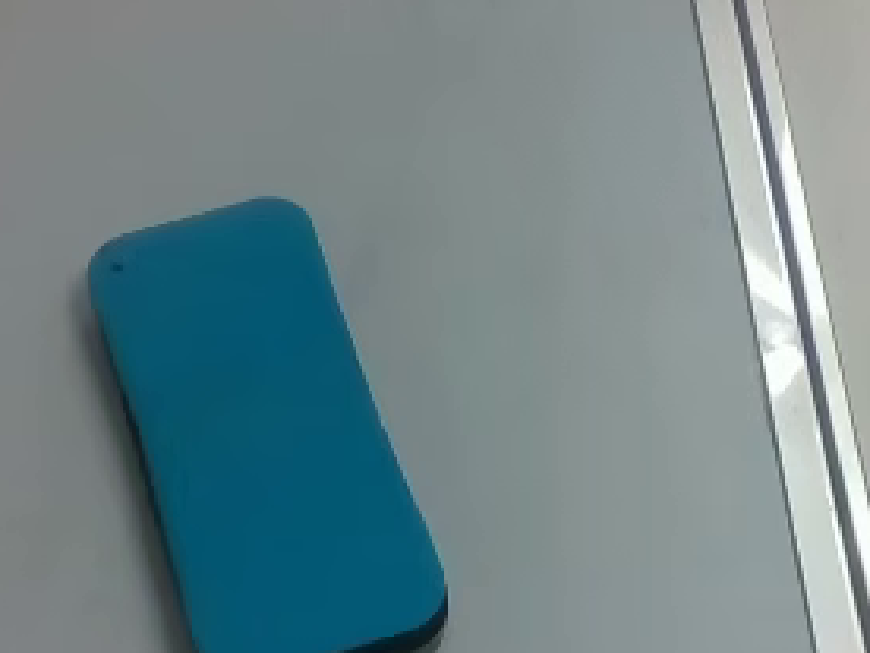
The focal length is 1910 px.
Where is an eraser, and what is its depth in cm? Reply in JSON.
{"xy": [266, 449], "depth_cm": 42.9}
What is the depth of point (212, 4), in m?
0.536
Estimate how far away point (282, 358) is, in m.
0.444
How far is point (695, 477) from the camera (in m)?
0.452
